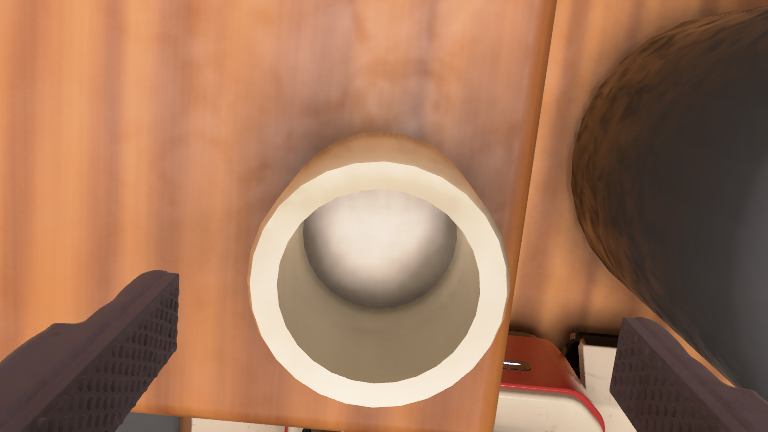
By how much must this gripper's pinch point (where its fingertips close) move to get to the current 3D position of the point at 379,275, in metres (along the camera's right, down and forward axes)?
(-0.006, -0.005, 0.142)

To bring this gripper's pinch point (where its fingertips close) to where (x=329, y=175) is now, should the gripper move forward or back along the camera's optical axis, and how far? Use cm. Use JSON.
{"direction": "forward", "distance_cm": 4.6}

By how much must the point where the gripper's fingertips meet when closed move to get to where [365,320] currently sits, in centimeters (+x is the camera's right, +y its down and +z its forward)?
(-1.3, 1.5, 12.7)

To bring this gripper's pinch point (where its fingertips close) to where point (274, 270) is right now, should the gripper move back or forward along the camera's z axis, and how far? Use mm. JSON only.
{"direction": "forward", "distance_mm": 53}

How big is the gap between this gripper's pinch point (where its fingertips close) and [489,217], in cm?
7.1

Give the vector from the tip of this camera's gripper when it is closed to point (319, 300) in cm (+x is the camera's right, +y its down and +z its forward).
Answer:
(-3.4, 0.5, 11.9)

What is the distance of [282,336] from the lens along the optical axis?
264 millimetres

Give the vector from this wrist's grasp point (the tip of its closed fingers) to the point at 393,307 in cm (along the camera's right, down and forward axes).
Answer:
(0.1, 1.2, 14.5)

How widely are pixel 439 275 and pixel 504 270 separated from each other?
0.299 ft

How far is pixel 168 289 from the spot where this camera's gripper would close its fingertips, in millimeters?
66

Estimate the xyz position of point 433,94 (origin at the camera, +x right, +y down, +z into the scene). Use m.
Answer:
(0.024, -0.059, 0.339)

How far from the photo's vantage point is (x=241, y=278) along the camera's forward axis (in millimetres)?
358

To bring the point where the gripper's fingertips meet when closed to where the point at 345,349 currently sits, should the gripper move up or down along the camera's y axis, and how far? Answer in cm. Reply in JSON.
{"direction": "down", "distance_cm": 2.2}

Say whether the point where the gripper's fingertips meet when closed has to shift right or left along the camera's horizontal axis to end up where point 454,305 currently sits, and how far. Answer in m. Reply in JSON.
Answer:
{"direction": "right", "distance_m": 0.026}

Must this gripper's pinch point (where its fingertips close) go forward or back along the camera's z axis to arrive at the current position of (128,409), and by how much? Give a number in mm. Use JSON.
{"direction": "back", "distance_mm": 38}

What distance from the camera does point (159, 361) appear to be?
189mm

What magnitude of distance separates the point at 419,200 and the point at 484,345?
9.6cm

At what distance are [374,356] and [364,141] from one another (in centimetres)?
9.2

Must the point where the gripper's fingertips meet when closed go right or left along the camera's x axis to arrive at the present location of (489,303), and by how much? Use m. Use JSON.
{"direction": "right", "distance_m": 0.035}

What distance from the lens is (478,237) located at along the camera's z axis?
0.256 m
